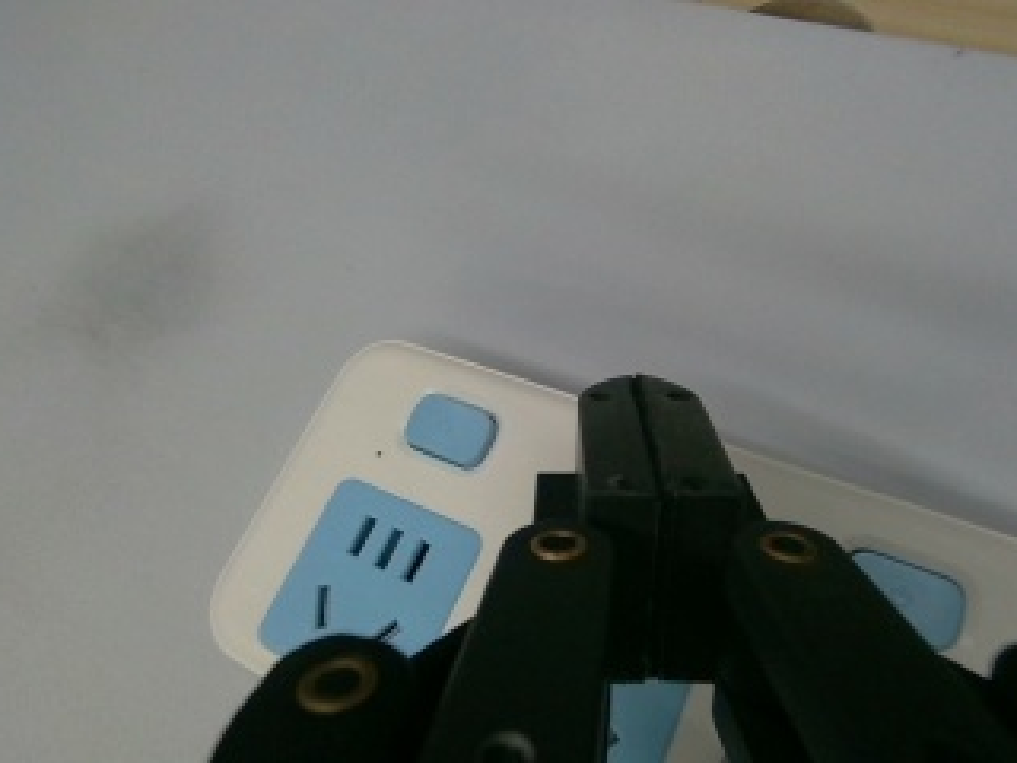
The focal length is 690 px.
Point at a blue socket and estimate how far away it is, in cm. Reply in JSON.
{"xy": [367, 564], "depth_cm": 12.9}
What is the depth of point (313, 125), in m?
0.232
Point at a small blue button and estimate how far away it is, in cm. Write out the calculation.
Pixel: (452, 430)
Endpoints: (439, 460), (462, 400)
Apparent size = √((462 − 439)² + (460 − 400)²) = 64 px
Real size ≈ 1.3 cm
Distance = focal length × real size / apparent size = 690 × 1.3 / 64 = 14.0 cm
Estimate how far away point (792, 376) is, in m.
0.158
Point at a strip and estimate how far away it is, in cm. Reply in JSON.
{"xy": [348, 418], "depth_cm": 14.4}
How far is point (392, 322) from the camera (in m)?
0.189
